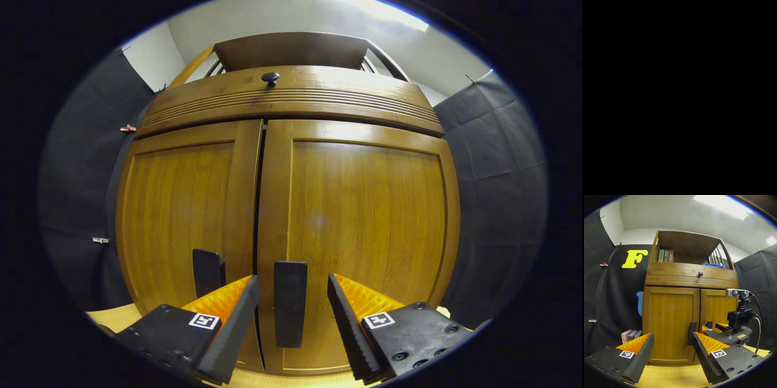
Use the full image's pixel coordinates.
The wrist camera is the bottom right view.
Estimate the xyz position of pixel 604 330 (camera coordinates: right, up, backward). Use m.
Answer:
(-0.816, -0.495, -0.553)

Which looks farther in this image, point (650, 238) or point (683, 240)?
point (650, 238)

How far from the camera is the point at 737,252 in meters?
1.712

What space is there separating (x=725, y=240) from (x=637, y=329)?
284.3 cm

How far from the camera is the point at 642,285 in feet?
2.708

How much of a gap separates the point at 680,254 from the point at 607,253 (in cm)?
93.1

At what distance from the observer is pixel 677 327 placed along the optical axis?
0.393 meters

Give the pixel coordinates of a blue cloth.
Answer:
(714,265)

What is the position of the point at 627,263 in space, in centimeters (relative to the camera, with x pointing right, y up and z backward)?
(-60.8, 37.3, -80.9)

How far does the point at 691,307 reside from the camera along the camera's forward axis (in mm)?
422

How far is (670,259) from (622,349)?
762 millimetres

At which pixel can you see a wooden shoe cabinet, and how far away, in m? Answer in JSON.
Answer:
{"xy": [688, 278], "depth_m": 0.444}

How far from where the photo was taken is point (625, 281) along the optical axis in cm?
77.2

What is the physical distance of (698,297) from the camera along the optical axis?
0.434 meters

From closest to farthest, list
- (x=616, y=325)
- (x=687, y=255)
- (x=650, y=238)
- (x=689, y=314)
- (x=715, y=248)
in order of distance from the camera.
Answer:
(x=689, y=314)
(x=616, y=325)
(x=715, y=248)
(x=687, y=255)
(x=650, y=238)

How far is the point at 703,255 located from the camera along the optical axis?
94.6 centimetres

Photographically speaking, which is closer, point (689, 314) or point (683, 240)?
point (689, 314)

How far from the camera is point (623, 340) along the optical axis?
0.407 metres

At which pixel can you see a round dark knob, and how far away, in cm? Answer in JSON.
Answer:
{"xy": [700, 273], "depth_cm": 44.0}

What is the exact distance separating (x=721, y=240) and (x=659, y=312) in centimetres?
88.8
